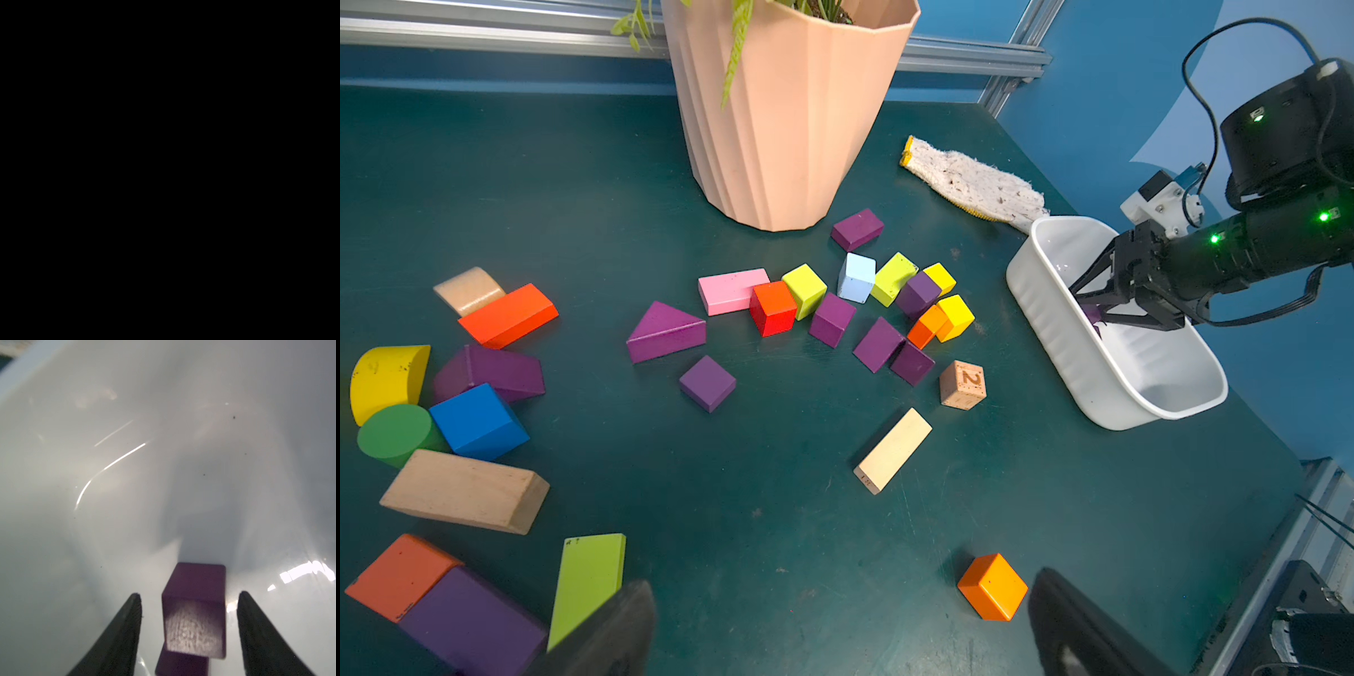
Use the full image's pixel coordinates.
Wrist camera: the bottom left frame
**Find the gripper displacement, left-right and up-down in the camera view, that aligns it with the dark-purple toy brick at column 192, row 602.**
Just 3 mm to the right and 16 mm up.

